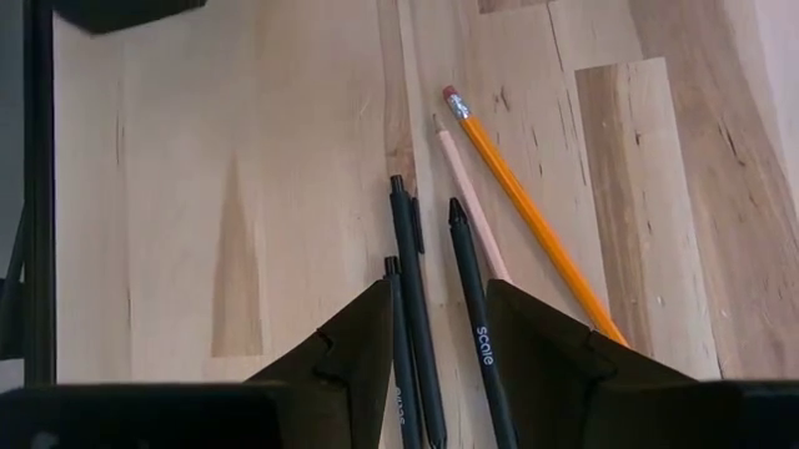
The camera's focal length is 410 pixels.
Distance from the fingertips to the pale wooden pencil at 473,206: 10.7 cm.
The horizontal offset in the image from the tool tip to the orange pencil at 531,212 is 5.2 cm right.
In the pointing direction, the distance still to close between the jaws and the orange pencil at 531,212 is 9.8 cm.
